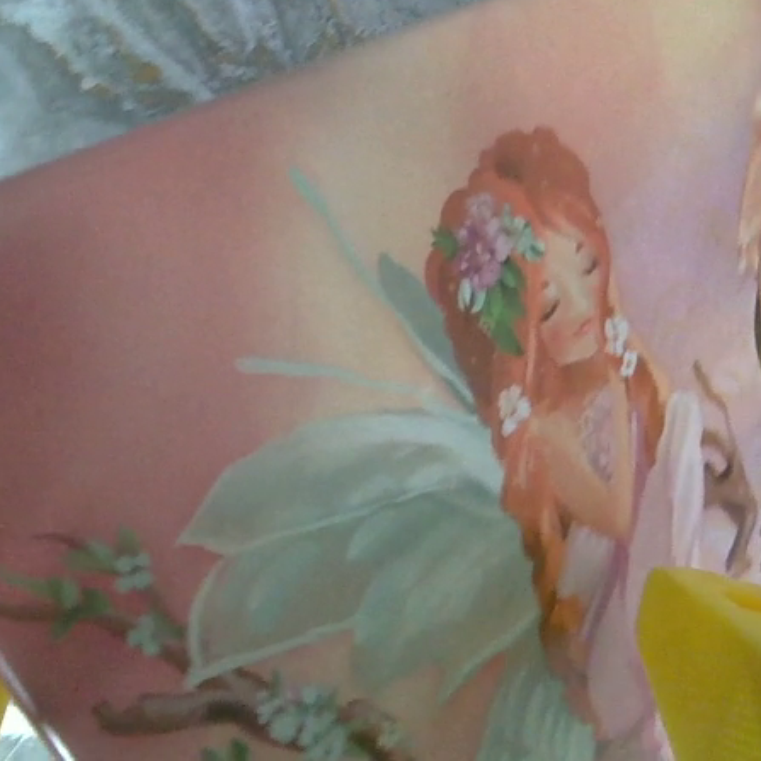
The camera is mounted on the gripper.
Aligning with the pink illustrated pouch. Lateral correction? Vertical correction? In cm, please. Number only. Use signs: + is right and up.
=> [-0.4, +3.7]
